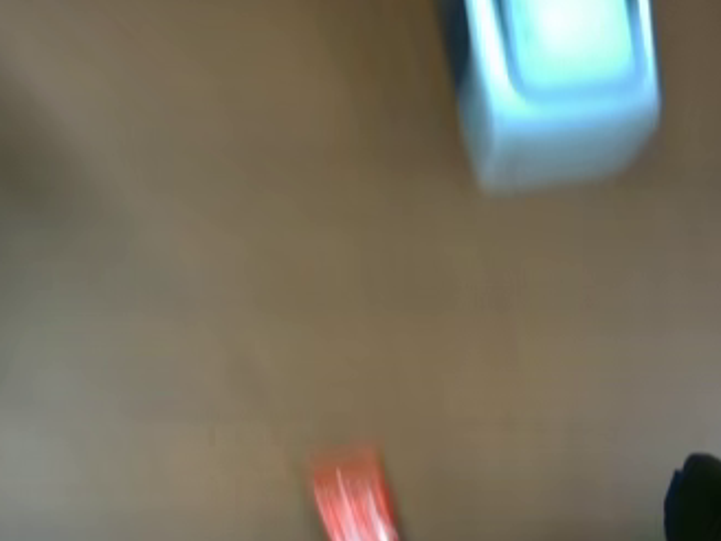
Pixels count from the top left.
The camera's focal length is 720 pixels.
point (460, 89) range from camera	0.392 meters.
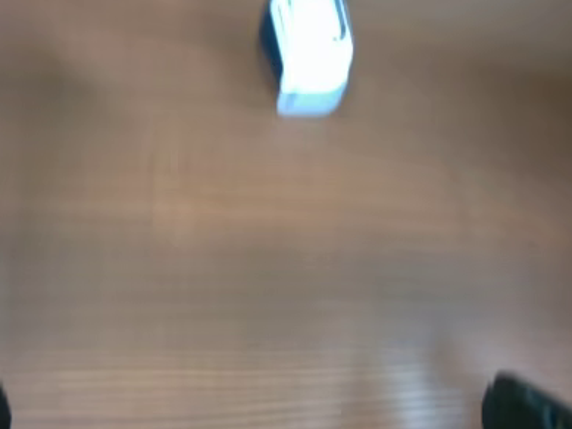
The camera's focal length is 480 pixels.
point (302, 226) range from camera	0.489 meters.
